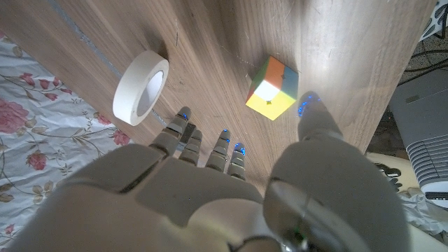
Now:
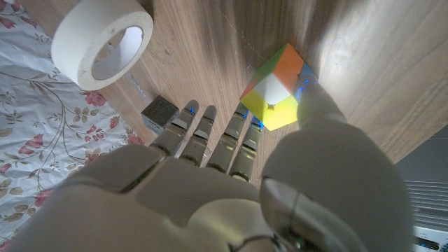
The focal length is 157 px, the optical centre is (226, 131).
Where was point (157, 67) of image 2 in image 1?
[174, 96]
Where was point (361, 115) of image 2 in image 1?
[340, 87]
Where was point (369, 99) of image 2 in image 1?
[341, 73]
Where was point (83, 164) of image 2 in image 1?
hidden
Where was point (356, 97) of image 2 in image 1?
[331, 74]
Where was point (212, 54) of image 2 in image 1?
[217, 74]
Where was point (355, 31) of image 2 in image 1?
[314, 32]
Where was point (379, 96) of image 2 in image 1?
[347, 69]
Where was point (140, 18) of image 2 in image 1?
[162, 64]
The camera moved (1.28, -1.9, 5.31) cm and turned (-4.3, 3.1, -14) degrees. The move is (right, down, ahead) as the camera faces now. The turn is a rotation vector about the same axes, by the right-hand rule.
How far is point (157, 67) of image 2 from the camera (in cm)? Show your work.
Match in image 1: (174, 96)
Lens distortion: small, but non-square pixels can throw off triangulation
Depth by eye ~ 27.1 cm
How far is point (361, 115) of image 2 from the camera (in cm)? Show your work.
Match in image 1: (340, 87)
Lens distortion: small
With the camera's turn undone = (340, 87) rotated by (4.3, -3.1, 14) degrees = (338, 104)
Parallax in x = 338 - 361 = -23 px
Pixels from centre = 338 - 226 = 112 px
Depth = (focal length * move right - pixels from centre * move ahead) / parallax = (157 * 1.28 - 112 * 5.31) / (-23) = (200.96 - 594.72) / (-23) = -393.76 / (-23) = 17.1 cm
